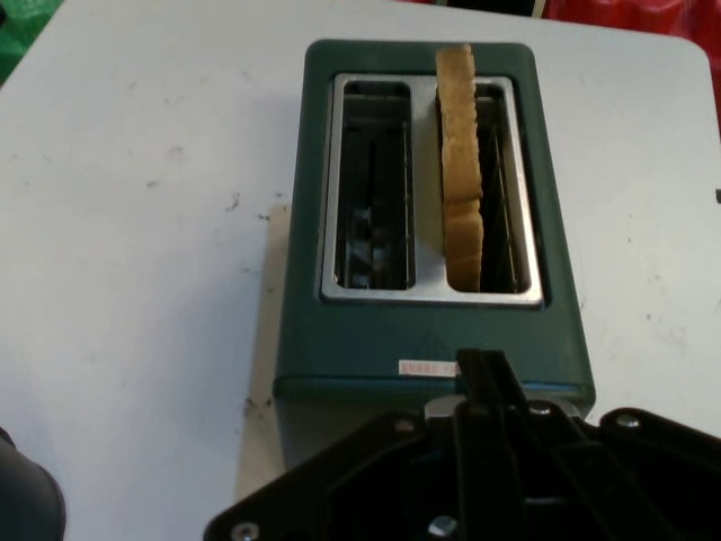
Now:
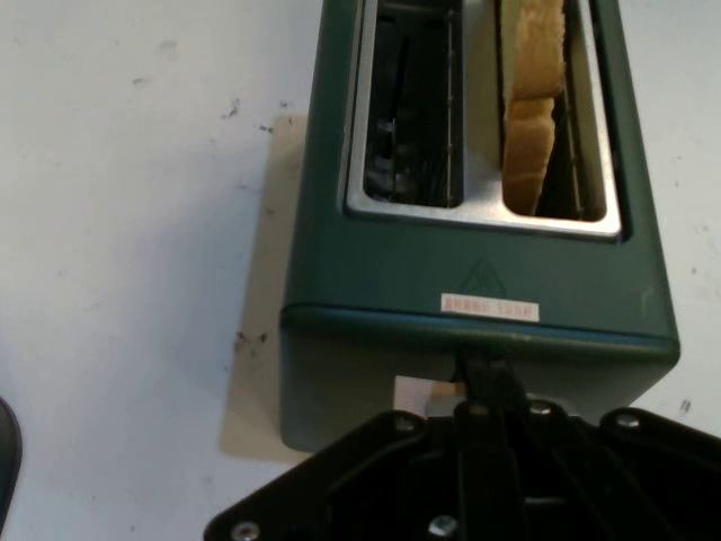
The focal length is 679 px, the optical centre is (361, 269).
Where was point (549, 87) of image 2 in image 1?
[471, 193]
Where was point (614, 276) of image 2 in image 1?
[538, 337]
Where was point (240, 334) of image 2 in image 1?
[248, 400]
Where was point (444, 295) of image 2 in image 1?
[401, 361]
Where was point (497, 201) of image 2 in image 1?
[443, 281]
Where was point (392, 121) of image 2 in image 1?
[368, 208]
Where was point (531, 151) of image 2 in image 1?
[466, 240]
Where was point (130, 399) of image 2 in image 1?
[155, 465]
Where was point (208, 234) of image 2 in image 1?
[218, 314]
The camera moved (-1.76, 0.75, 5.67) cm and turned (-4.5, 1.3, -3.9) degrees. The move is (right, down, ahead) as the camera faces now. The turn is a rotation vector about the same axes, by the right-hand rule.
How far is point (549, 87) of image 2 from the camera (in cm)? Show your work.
Same point in image 1: (471, 193)
Lens distortion: small
Corrected for the turn = (471, 193) rotated by (4.5, -1.3, 3.9) degrees = (463, 146)
Disparity in x = 463 − 549 = -86 px
Pixels from centre = 463 − 361 = 102 px
Depth = (focal length × move right − pixels from centre × move ahead) / disparity = (679 × (-1.76) − 102 × 5.67) / (-86) = (-1195.04 − 578.34) / (-86) = -1773.38 / (-86) = 20.6 cm
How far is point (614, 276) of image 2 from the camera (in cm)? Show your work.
Same point in image 1: (538, 337)
Lens distortion: small
Corrected for the turn = (538, 337) rotated by (4.5, -1.3, 3.9) degrees = (518, 294)
Disparity in x = 518 − 614 = -96 px
Pixels from centre = 518 − 361 = 157 px
Depth = (focal length × move right − pixels from centre × move ahead) / disparity = (679 × (-1.76) − 157 × 5.67) / (-96) = (-1195.04 − 890.19) / (-96) = -2085.23 / (-96) = 21.7 cm
